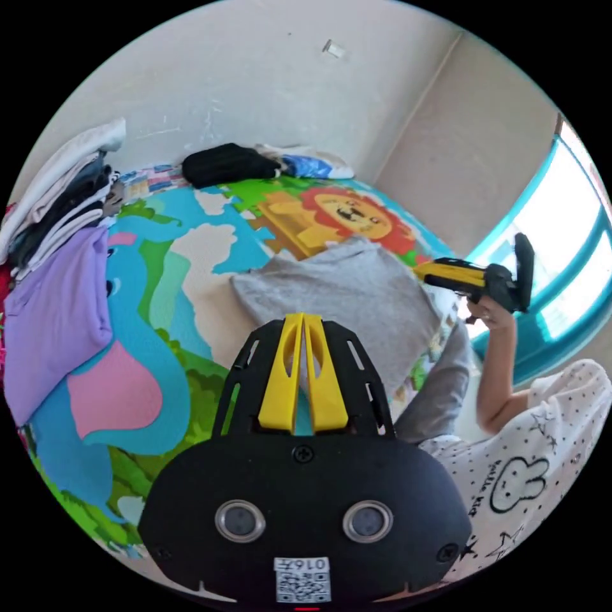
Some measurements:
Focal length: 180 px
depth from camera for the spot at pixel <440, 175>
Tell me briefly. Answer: The range from the camera to the spot at pixel <440, 175> is 1.001 meters.
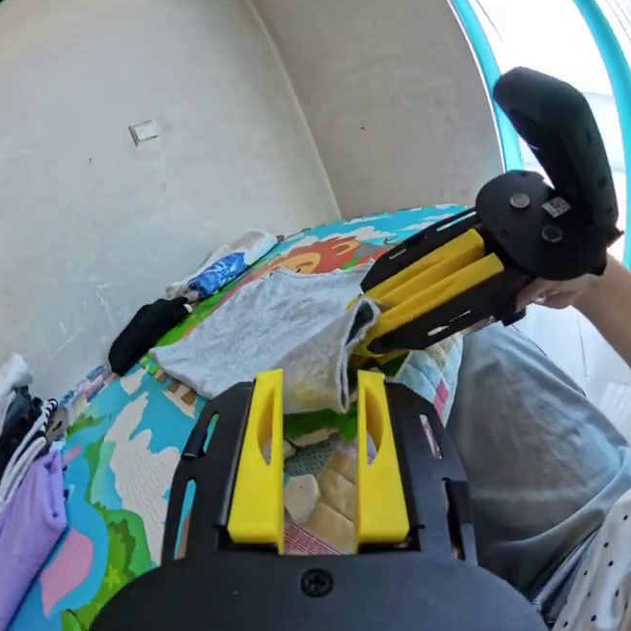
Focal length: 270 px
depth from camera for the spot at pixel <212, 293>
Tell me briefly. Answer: The range from the camera to the spot at pixel <212, 293> is 0.865 meters.
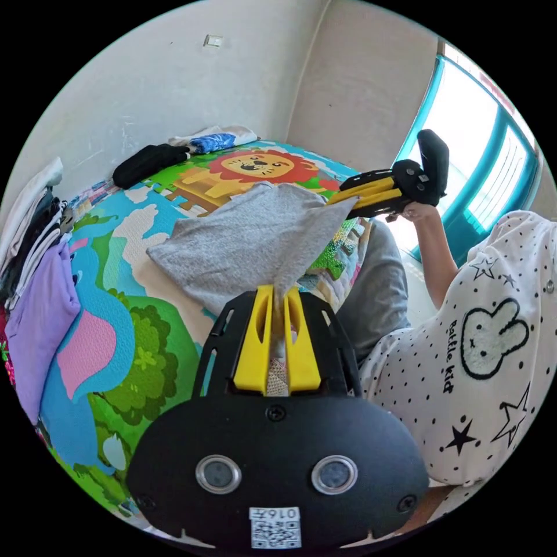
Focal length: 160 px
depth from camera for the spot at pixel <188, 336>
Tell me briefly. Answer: The range from the camera to the spot at pixel <188, 336> is 0.181 meters.
